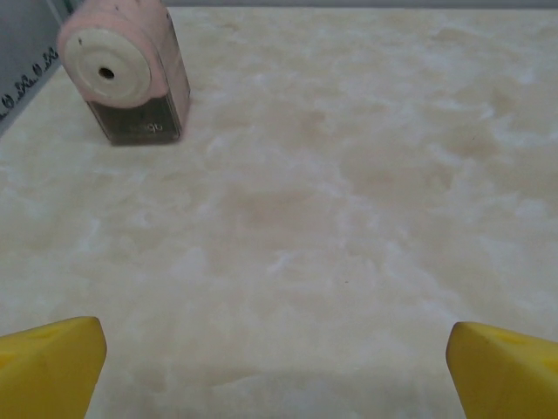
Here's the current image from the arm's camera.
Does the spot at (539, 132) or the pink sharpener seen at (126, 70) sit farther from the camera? spot at (539, 132)
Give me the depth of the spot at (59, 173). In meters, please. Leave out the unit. 0.239
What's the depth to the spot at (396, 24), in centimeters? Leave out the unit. 33.6
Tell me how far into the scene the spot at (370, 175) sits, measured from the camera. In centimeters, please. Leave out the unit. 22.3
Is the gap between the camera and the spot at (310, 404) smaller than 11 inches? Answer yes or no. Yes
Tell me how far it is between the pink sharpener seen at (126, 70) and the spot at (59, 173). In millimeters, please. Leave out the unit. 95
